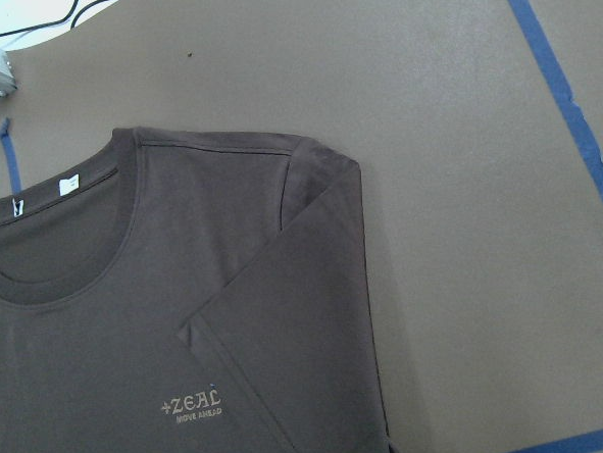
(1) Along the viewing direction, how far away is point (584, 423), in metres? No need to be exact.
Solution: about 0.24 m
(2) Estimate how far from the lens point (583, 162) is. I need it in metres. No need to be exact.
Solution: about 0.26 m
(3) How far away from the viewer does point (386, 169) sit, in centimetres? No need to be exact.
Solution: about 30 cm
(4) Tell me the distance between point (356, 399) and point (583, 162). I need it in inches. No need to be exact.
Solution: about 7 in
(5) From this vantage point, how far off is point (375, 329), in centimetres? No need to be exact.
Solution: about 29 cm
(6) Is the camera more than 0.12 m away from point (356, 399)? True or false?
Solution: true
